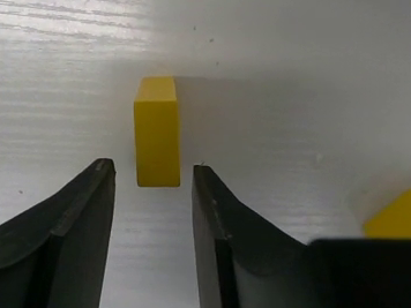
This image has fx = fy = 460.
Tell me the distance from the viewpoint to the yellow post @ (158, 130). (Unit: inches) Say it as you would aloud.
Five inches
